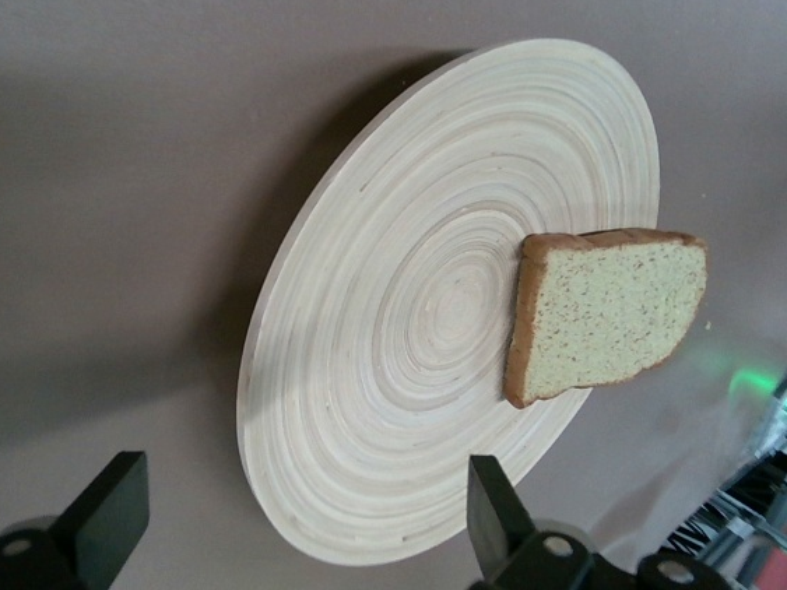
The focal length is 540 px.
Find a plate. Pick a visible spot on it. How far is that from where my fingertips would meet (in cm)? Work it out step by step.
Where the fingertips would meet: at (309, 465), depth ≈ 16.4 cm
Plate: at (450, 325), depth ≈ 31.4 cm
Ahead = object depth − fingertip depth = 31.4 − 16.4 = 15.0 cm
Right of the fingertips ≈ 7.2 cm
Down from the fingertips ≈ -2.5 cm
Distance = √(ahead² + right² + down²) = √(15.0² + 7.2² + (-2.5)²) = 16.8 cm
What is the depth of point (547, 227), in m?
0.325
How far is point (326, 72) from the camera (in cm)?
22.1
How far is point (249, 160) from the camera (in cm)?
21.6
